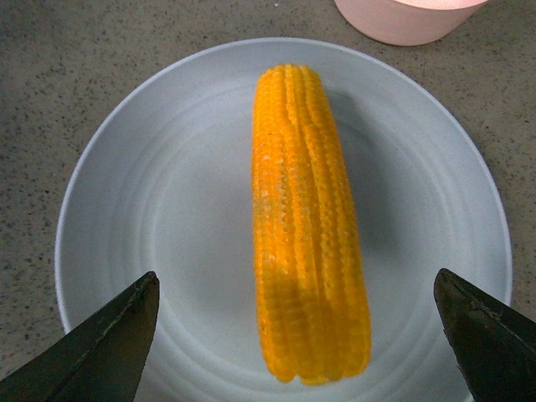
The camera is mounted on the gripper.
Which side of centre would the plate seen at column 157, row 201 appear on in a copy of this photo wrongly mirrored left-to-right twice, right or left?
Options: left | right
left
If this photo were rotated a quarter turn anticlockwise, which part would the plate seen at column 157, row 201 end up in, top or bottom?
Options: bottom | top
bottom
